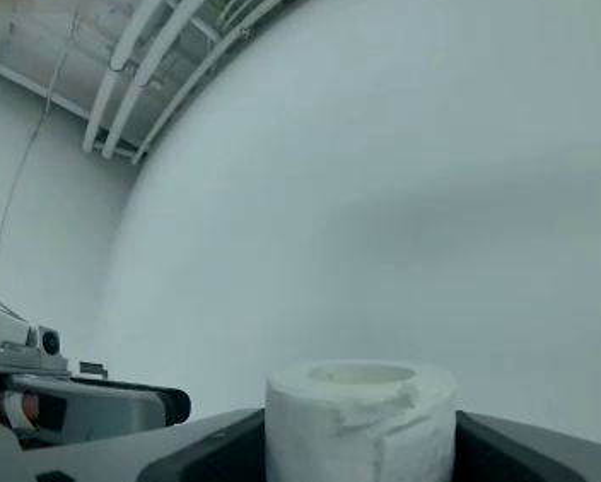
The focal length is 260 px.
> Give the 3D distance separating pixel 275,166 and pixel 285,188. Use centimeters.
6.4 centimeters.
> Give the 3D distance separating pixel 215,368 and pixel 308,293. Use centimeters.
17.9 centimeters.
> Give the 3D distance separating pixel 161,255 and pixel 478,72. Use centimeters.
72.5 centimeters.
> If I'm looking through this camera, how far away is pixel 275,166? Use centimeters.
39.3 centimeters.
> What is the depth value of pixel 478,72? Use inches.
8.3 inches.
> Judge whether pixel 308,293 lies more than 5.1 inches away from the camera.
Yes.
